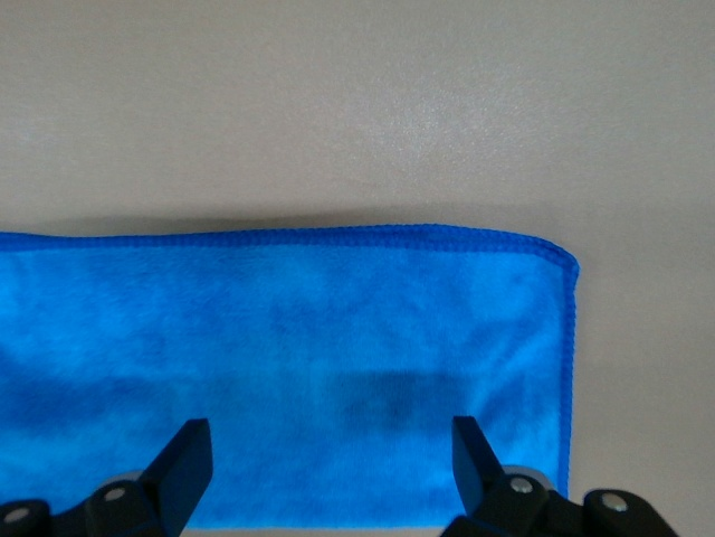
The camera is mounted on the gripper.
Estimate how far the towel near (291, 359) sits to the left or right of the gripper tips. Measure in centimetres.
1.8 centimetres left, approximately.

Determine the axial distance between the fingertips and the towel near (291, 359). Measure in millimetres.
Estimated 22 millimetres.

